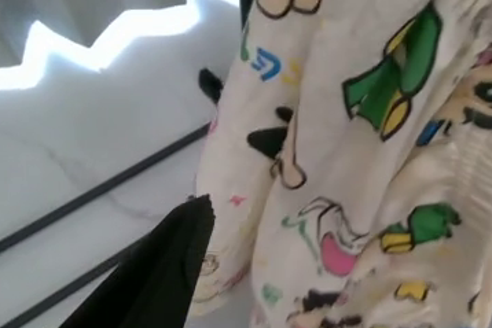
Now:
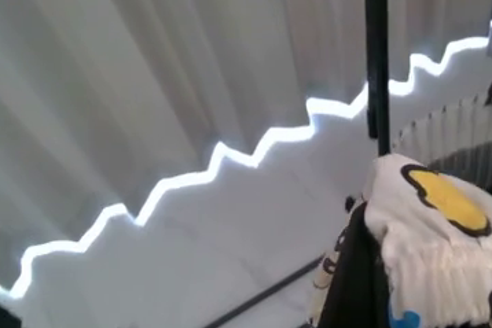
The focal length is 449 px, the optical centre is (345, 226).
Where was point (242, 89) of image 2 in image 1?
out of view
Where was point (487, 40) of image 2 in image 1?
out of view
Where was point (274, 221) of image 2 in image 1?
[98, 98]
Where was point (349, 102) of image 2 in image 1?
out of view
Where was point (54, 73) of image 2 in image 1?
out of view
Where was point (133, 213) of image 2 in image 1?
out of view
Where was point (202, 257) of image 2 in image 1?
out of view
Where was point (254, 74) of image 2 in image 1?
out of view
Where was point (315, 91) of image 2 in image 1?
out of view
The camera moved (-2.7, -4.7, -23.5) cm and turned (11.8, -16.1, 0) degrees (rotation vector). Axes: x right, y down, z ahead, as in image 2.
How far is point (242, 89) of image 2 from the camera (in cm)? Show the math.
Match in image 1: out of view, so can't triangulate
Estimated depth ~ 145.3 cm
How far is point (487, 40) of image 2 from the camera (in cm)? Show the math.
Match in image 1: out of view, so can't triangulate
Estimated depth ~ 173.9 cm
